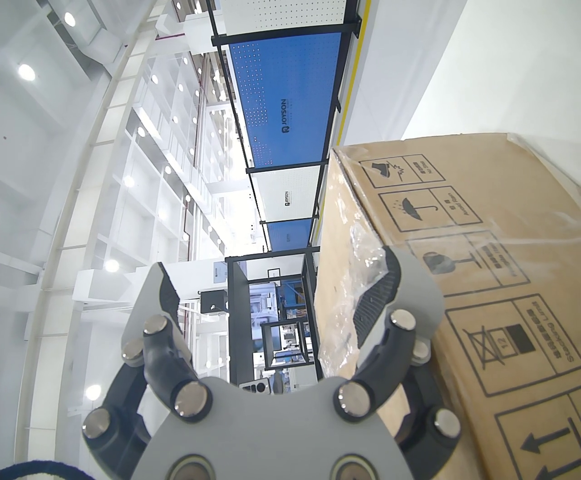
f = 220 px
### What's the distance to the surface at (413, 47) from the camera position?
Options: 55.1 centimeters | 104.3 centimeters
104.3 centimeters

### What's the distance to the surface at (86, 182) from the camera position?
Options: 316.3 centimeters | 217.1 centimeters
316.3 centimeters

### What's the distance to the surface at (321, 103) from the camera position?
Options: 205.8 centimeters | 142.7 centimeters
205.8 centimeters

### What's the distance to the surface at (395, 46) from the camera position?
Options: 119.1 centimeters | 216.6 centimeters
119.1 centimeters

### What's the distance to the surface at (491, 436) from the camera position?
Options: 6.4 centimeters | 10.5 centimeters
6.4 centimeters

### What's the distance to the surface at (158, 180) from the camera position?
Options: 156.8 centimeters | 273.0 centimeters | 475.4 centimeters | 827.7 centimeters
475.4 centimeters

